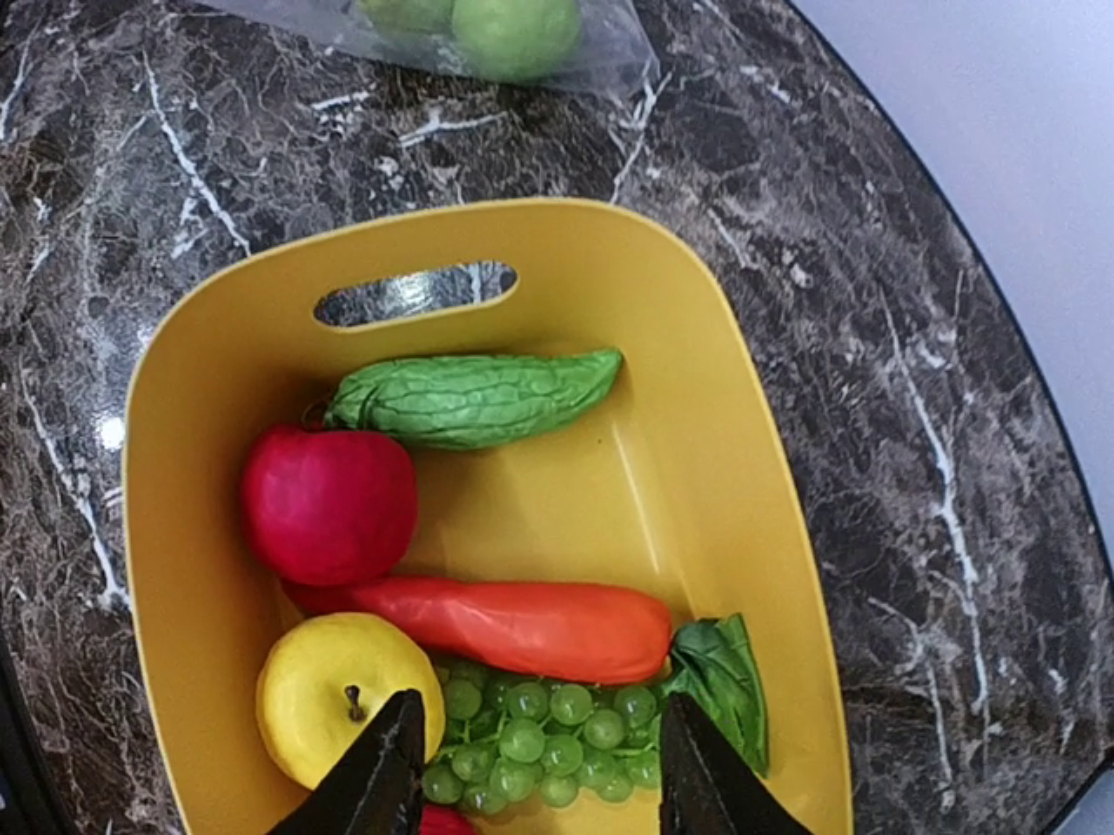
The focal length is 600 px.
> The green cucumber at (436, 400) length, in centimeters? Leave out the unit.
12.5
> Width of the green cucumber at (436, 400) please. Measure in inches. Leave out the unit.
1.6
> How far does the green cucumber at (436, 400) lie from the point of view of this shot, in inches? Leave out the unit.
9.9
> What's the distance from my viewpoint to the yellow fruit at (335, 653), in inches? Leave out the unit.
7.6
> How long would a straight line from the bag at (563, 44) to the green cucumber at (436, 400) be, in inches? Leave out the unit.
9.1
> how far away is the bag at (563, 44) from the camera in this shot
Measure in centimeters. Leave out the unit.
30.8
